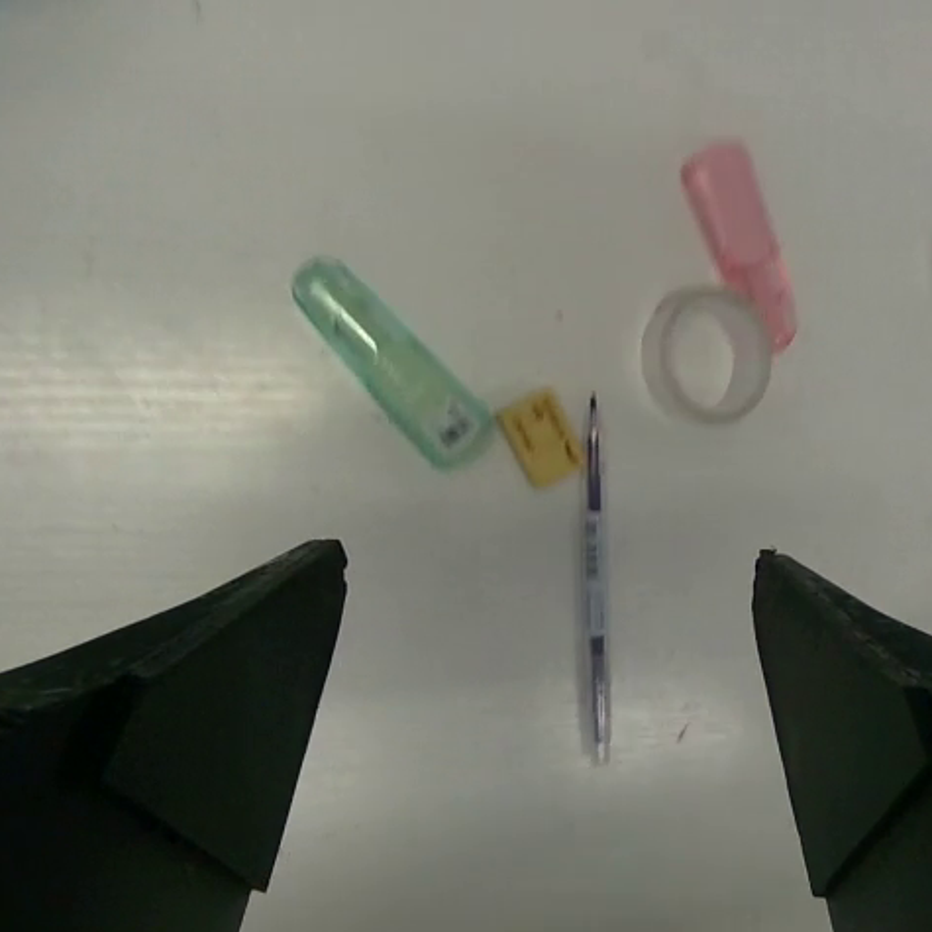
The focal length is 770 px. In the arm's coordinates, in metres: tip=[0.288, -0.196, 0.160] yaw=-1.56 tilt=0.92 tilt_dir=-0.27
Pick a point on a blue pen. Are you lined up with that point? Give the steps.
Blue pen: at (595, 554)
Going straight down, the gripper lands at: (425, 518)
Offset right in the picture ≈ 0.066 m
Offset up in the picture ≈ -0.015 m
Picture right, in the arm's axes = (cos(yaw), sin(yaw)) = (cos(-1.56), sin(-1.56)) = (0.011, -1.000)
Picture up, in the arm's axes = (-sin(yaw), cos(yaw)) = (1.000, 0.011)
Move = offset right · picture right + offset up · picture up = 0.066 · (0.011, -1.000) + (-0.015) · (1.000, 0.011) = (-0.014, -0.066) m
Target = tip + move = (0.288, -0.196) + (-0.014, -0.066) = (0.274, -0.262) m
Length of the move = √((-0.014)² + (-0.066)²) = 0.067 m
Lined up (within 0.02 m)? 0.067 ≥ 0.02, so no
